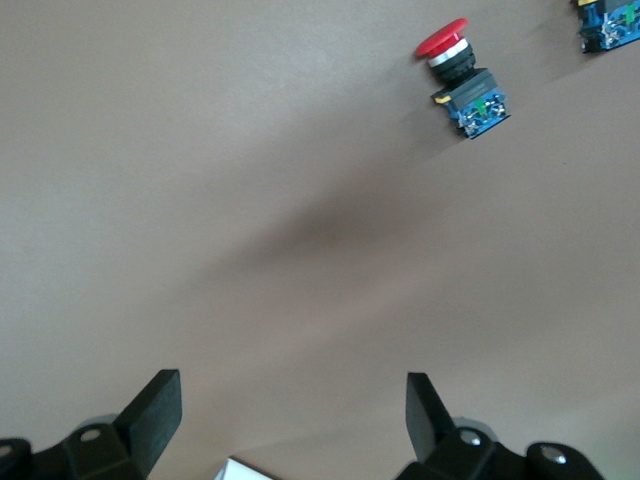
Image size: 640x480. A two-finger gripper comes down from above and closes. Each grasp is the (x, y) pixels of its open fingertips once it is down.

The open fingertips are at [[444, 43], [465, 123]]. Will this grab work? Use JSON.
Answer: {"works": false, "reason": "too_narrow"}

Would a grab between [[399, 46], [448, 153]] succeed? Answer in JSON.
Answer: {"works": false, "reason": "slips"}

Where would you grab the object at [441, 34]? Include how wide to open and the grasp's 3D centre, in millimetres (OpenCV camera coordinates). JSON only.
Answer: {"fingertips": [[420, 107], [491, 60]], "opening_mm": 61, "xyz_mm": [101, -120, 293]}

